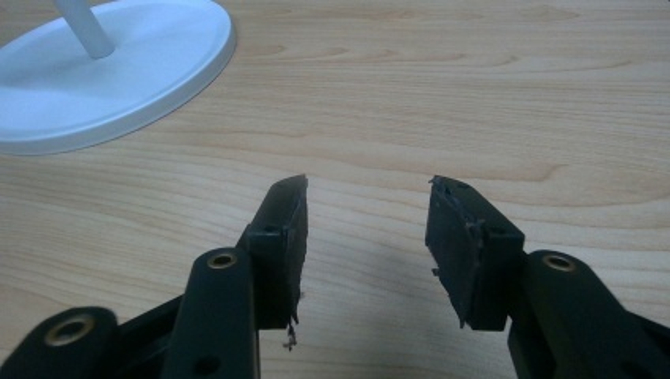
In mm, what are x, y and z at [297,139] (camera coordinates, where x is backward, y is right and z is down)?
(-201, -21, -29)

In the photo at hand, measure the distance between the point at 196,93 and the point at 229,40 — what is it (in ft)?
0.191

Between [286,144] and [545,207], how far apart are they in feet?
0.446

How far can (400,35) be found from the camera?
262 mm

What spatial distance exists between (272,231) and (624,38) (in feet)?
0.923

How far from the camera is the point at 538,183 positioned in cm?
16.4

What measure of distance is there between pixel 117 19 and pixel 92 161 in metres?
0.184

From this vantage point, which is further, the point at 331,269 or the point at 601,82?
the point at 601,82

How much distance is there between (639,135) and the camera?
0.176 metres

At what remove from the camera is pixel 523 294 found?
0.069 meters

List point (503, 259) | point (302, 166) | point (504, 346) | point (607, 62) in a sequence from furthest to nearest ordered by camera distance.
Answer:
point (607, 62), point (302, 166), point (504, 346), point (503, 259)

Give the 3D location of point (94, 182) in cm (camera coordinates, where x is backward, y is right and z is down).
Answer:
(-19.7, -13.9, -0.4)

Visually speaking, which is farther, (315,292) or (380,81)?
(380,81)

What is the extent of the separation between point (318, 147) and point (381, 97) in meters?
0.057

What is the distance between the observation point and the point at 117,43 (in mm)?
284

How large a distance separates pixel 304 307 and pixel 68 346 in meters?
0.095

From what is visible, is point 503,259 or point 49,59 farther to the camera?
point 49,59

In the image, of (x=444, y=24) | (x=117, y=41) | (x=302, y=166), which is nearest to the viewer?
(x=302, y=166)

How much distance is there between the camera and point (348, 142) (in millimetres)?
195

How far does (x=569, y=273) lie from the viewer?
6.5 cm

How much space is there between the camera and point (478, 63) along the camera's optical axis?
22.8 centimetres

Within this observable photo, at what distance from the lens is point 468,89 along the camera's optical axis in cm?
21.3

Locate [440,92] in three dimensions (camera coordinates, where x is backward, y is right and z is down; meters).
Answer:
(-0.214, 0.066, -0.060)
